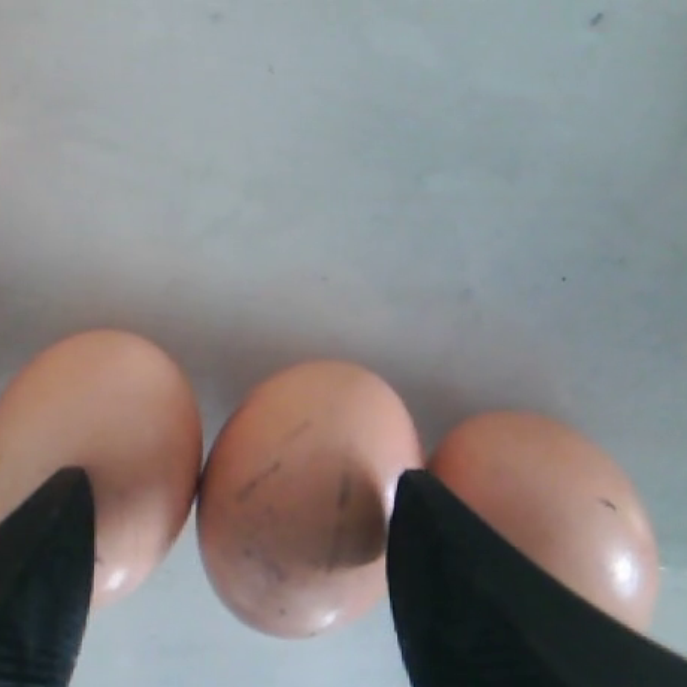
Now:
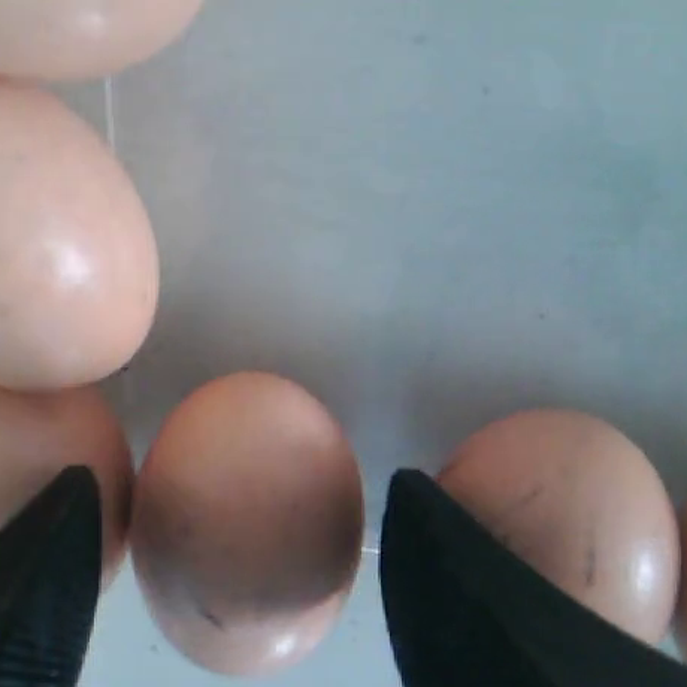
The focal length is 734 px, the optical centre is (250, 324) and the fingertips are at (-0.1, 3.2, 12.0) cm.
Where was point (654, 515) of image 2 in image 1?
[401, 444]
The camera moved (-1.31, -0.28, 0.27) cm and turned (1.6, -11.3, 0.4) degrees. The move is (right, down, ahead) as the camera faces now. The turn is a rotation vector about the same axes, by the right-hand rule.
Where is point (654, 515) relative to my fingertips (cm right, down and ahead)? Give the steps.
Same point in image 1: (401, 444)
Lens distortion: small
Corrected for the turn = (401, 444) rotated by (-1.6, 11.3, -0.4) degrees = (563, 472)
Shift in x = 563 − 654 = -91 px
Pixels from centre = 563 − 250 = 313 px
Depth = (focal length × move right − pixels from centre × move ahead) ÷ shift = (734 × (-1.31) − 313 × 0.27) ÷ (-91) = (-961.54 − 84.51) ÷ (-91) = -1046.05 ÷ (-91) = 11.5 cm
Right of the camera = (x − centre x) × depth ÷ focal length = (654 − 250) × 11.5 ÷ 734 = 6.3 cm
Down from the camera = (y − centre y) × depth ÷ focal length = (515 − 324) × 11.5 ÷ 734 = 3.0 cm
Offset = (right, down, depth) − fingertips = (6.3, 3.0, 11.5) − (-0.1, 3.2, 12.0) = (6.4, -0.2, -0.5) cm
Is that point where the fingertips would close? no
